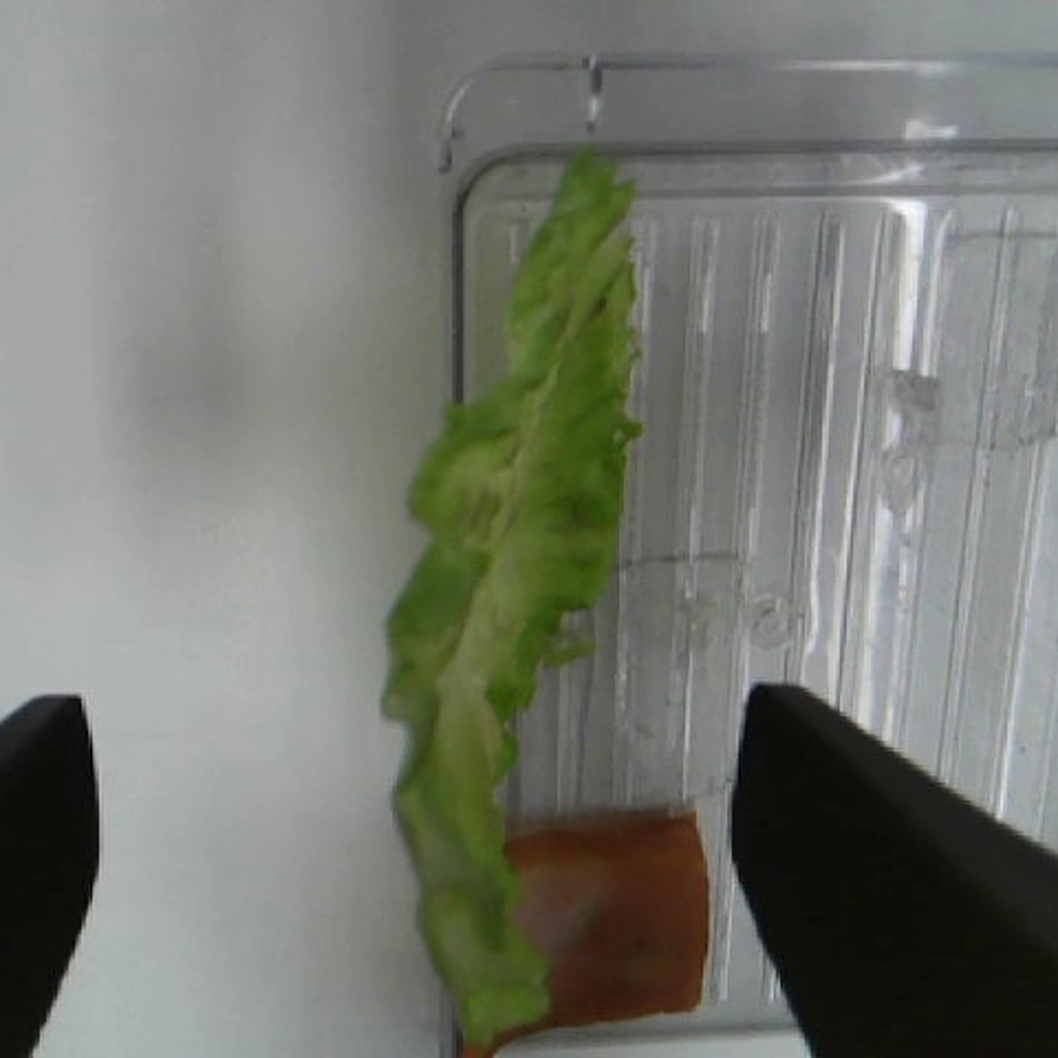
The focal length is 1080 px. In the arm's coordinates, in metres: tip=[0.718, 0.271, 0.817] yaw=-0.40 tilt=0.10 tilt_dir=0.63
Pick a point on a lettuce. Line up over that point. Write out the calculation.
Lettuce: pixel (516, 574)
Spot straight below the gripper: (380, 520)
Offset right in the image ~ 0.024 m
Offset up in the image ~ -0.005 m
Image right, in the arm's axes = (cos(yaw), sin(yaw)) = (cos(-0.40), sin(-0.40)) = (0.921, -0.389)
Image up, in the arm's axes = (-sin(yaw), cos(yaw)) = (0.389, 0.921)
Move = offset right * image right + offset up * image up = 0.024 * (0.921, -0.389) + (-0.005) * (0.389, 0.921) = (0.020, -0.014) m
New position = tip + move = (0.718, 0.271) + (0.020, -0.014) = (0.738, 0.257) m
Length of the move = sqrt(0.020**2 + (-0.014)**2) = 0.024 m
Already lined up (within 0.02 m)? 0.024 >= 0.02, so no
